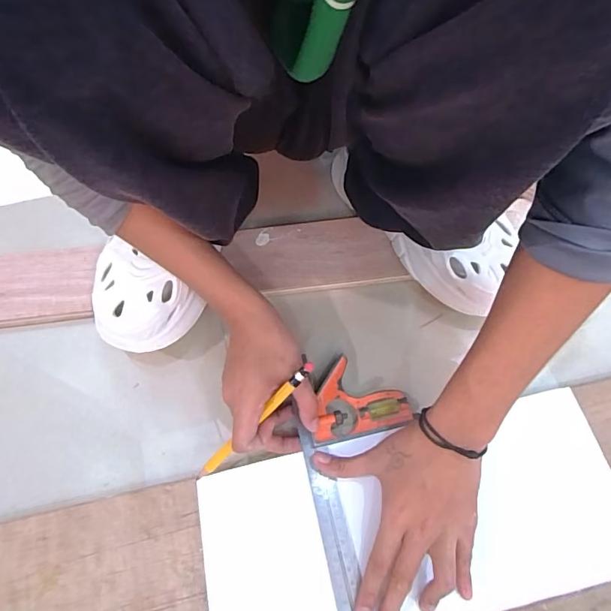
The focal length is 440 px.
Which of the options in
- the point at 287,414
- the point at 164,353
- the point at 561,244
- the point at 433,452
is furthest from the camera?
the point at 164,353

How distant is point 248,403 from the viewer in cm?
37.2

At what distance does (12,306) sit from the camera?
18.91 inches

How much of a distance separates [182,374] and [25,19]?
1.236 ft

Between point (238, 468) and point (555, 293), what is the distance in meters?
0.303

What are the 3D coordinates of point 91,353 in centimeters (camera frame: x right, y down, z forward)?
(-22.8, 5.1, 47.4)

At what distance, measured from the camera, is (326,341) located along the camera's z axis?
0.480 metres

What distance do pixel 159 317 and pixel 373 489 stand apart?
253 millimetres

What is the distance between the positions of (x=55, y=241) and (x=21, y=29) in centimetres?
46.0

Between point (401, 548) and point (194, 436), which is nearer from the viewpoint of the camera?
point (401, 548)

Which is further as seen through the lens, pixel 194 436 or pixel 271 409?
pixel 194 436

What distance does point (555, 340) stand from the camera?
0.969 feet

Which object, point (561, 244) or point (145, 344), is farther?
point (145, 344)

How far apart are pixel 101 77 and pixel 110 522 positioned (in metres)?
0.377

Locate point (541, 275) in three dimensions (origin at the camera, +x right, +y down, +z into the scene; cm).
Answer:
(15.0, -1.9, 28.1)

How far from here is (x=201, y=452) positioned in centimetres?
43.0

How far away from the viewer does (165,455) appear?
427 millimetres

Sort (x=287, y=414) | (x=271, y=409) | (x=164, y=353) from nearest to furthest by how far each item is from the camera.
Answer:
(x=271, y=409) < (x=287, y=414) < (x=164, y=353)

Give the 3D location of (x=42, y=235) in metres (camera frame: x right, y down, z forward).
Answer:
(-0.317, -0.085, 0.534)

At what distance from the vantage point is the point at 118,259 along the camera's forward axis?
0.442 metres

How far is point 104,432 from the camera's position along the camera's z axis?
1.438ft

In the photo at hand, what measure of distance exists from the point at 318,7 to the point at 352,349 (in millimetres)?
338

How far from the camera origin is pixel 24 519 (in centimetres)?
39.7
